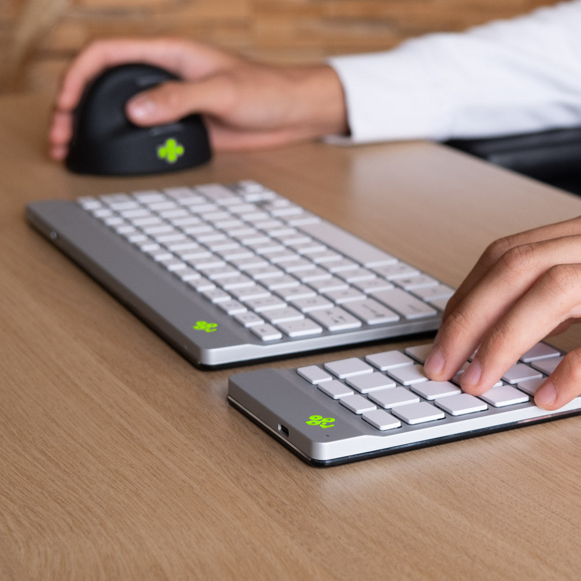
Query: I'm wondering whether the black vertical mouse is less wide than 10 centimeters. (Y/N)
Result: Y
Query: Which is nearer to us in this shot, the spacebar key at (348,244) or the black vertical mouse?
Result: spacebar key
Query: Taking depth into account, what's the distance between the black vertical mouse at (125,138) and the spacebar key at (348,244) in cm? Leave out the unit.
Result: 22.5
